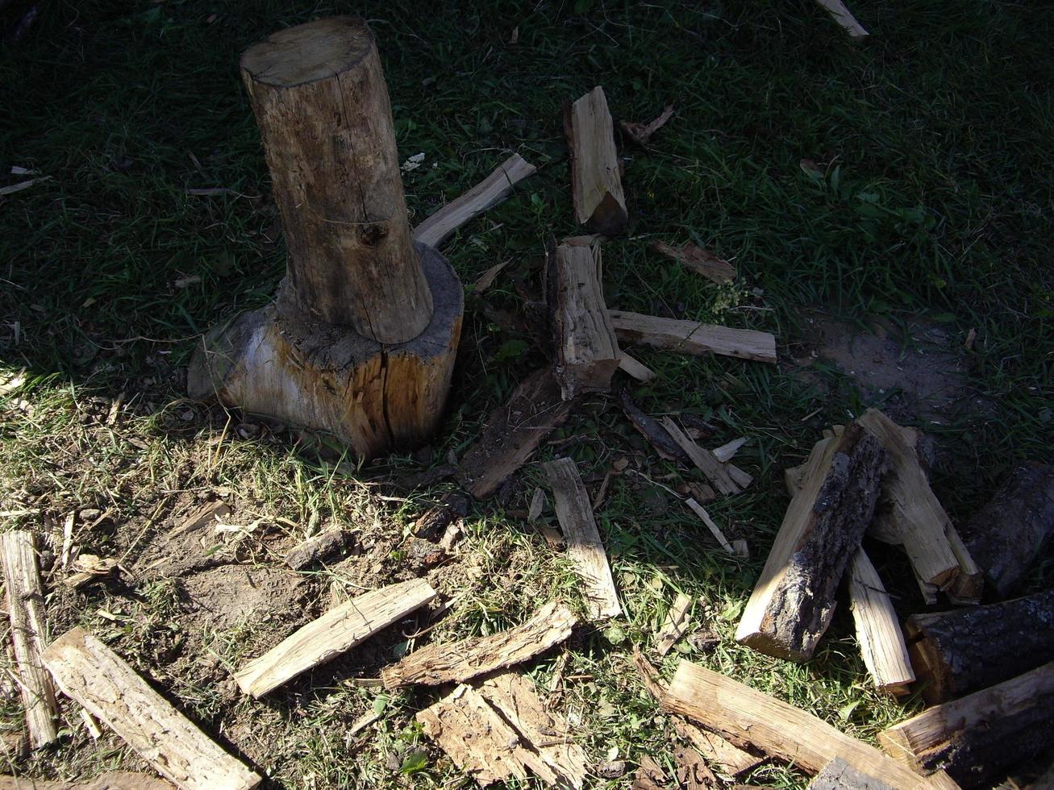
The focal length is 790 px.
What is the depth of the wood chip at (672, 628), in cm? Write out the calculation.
Endpoints: (689, 595), (659, 656)
Physical span: about 25.7 cm
Apparent span = sqrt((689 - 659)^2 + (656 - 595)^2) = 68 px
Distance from the camera = focal length * physical span / apparent span = 790 * 25.7 / 68 = 298.6 cm
